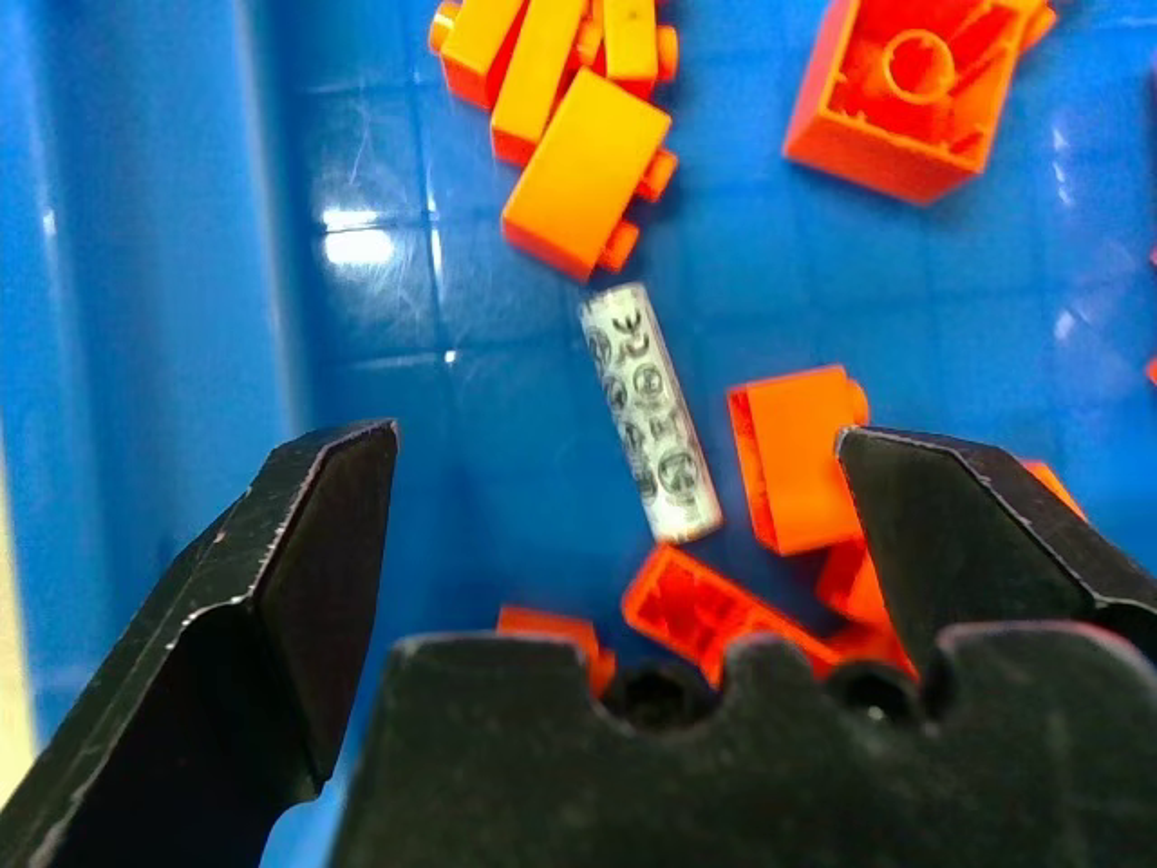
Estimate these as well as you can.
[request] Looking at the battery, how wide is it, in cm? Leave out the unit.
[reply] 1.3
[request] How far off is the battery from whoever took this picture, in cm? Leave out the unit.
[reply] 12.9
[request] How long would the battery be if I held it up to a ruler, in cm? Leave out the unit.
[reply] 4.8
